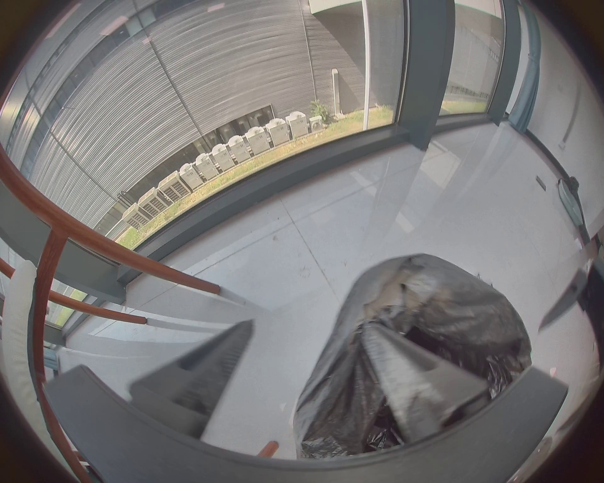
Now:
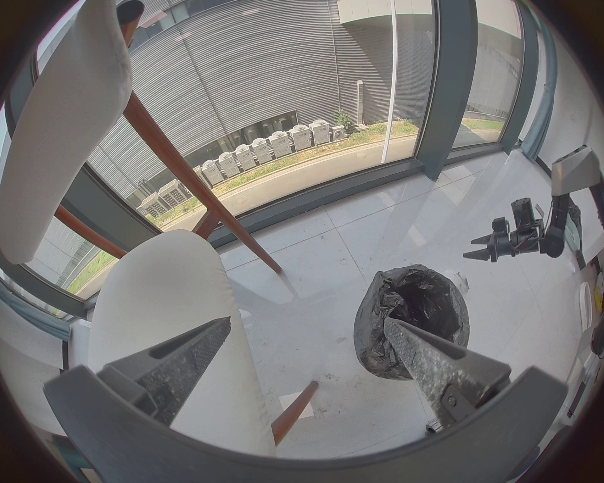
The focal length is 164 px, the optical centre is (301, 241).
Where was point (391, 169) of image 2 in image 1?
[368, 139]
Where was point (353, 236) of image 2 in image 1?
[318, 232]
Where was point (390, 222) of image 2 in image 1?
[372, 207]
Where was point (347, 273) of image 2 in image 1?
[310, 290]
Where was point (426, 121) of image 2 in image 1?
[405, 76]
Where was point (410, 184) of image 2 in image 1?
[394, 156]
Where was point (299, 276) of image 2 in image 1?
[243, 298]
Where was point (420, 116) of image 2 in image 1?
[397, 71]
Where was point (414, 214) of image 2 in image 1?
[404, 193]
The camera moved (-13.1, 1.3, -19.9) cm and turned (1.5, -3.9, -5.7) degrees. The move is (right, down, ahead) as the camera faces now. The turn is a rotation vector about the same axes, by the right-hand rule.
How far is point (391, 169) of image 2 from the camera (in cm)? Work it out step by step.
Same point in image 1: (368, 139)
Lens distortion: too large to triangulate
Estimated depth ≈ 74.5 cm
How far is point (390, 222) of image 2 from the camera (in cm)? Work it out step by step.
Same point in image 1: (372, 207)
Lens distortion: too large to triangulate
Estimated depth ≈ 65.3 cm
